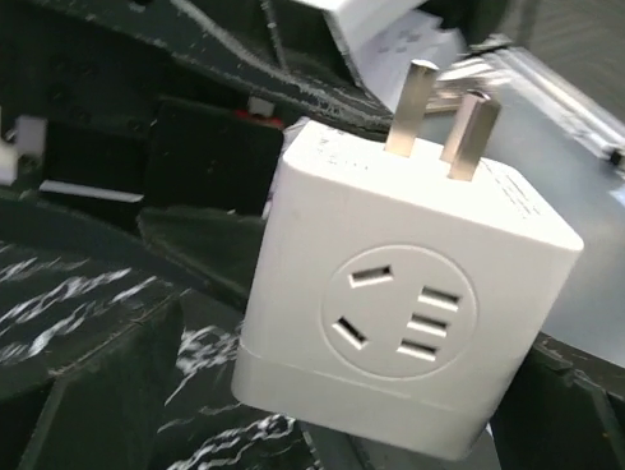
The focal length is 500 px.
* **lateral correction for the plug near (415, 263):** Right
